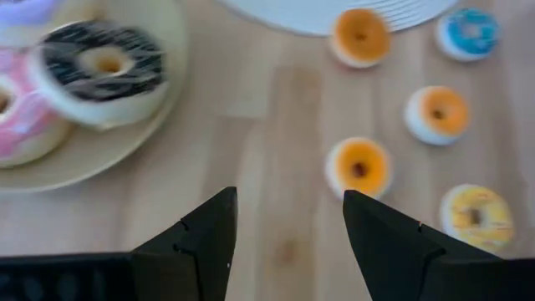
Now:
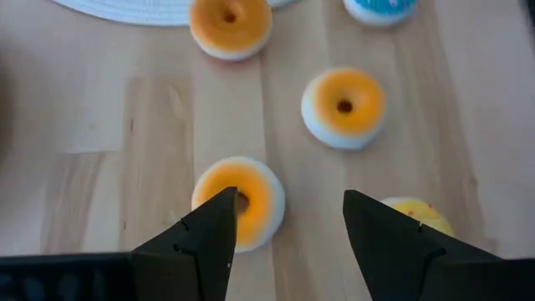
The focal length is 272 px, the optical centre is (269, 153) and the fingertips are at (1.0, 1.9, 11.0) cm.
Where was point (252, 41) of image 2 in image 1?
[374, 56]
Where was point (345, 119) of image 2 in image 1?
[439, 122]
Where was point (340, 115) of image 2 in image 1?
[436, 119]
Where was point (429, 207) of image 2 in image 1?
[495, 194]
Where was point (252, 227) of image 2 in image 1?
[374, 186]
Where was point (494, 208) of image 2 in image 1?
out of view
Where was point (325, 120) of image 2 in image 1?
[426, 121]
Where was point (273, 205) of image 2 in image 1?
[389, 175]
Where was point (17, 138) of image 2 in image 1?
[190, 99]
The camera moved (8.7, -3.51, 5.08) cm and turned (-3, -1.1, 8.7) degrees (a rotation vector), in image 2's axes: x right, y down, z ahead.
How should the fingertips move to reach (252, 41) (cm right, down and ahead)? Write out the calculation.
In image 1: (374, 56)
Lens distortion: small
Without the rotation = (374, 56) rotated by (3, 1.1, -8.7) degrees = (365, 23)
Disparity in x = 365 - 252 = 113 px
Pixels from centre = 365 - 269 = 96 px
Depth = (focal length × move right - pixels from centre × move ahead) / disparity = (272 × 8.7 - 96 × 5.08) / 113 = (2366.4 - 487.68) / 113 = 1878.72 / 113 = 16.6 cm
Right of the camera = (x - centre x) × depth / focal length = (252 - 269) × 16.6 / 272 = -1.0 cm
Down from the camera = (y - centre y) × depth / focal length = (41 - 153) × 16.6 / 272 = -6.8 cm
Offset = (right, down, depth) - fingertips = (-1.0, -6.8, 16.6) - (1.0, 1.9, 11.0) = (-2.0, -8.7, 5.6) cm
Is that point where the fingertips would close? no
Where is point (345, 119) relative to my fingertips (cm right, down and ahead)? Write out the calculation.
In image 1: (439, 122)
Lens distortion: small
Without the rotation = (439, 122) rotated by (3, 1.1, -8.7) degrees = (440, 81)
Disparity in x = 440 - 345 = 95 px
Pixels from centre = 440 - 269 = 171 px
Depth = (focal length × move right - pixels from centre × move ahead) / disparity = (272 × 8.7 - 171 × 5.08) / 95 = (2366.4 - 868.68) / 95 = 1497.72 / 95 = 15.8 cm
Right of the camera = (x - centre x) × depth / focal length = (345 - 269) × 15.8 / 272 = 4.4 cm
Down from the camera = (y - centre y) × depth / focal length = (119 - 153) × 15.8 / 272 = -2.0 cm
Offset = (right, down, depth) - fingertips = (4.4, -2.0, 15.8) - (1.0, 1.9, 11.0) = (3.4, -3.9, 4.8) cm
Is that point where the fingertips would close? no
